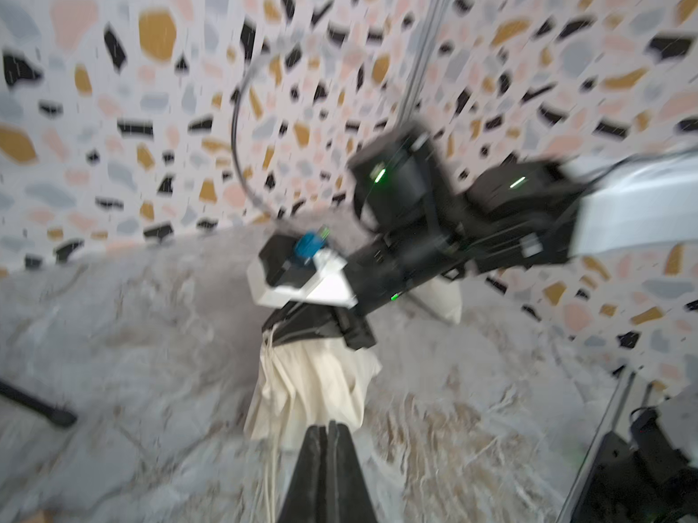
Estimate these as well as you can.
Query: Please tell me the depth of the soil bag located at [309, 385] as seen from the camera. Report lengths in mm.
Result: About 308 mm from the camera.
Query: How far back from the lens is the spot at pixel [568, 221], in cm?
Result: Maybe 21.2 cm.
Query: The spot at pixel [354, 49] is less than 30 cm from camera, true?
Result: no
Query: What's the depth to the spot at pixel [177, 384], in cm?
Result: I'd say 38.7 cm.
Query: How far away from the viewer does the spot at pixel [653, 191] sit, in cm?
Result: Approximately 20.4 cm.
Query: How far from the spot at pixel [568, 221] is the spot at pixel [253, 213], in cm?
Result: 64.4 cm
